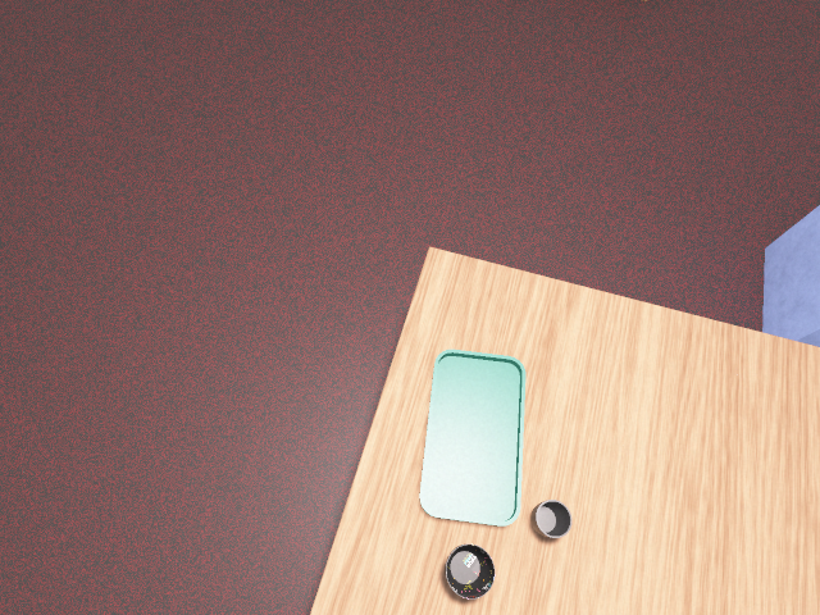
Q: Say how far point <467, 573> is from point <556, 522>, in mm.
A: 185 mm.
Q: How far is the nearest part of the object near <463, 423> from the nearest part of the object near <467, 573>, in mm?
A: 39 mm.
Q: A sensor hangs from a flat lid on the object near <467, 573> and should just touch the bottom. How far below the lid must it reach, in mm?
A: 86 mm.
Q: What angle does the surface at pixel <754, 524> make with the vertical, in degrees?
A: 90 degrees.
